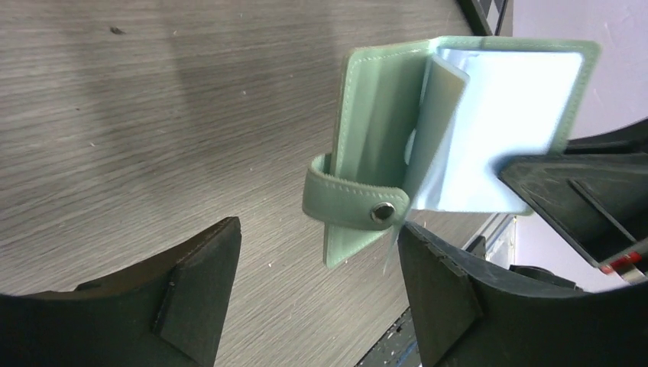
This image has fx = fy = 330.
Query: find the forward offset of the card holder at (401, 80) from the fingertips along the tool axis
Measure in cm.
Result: 3.8
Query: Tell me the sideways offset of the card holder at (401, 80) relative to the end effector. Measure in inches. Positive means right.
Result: +1.4
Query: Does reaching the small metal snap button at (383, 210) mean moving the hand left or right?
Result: right
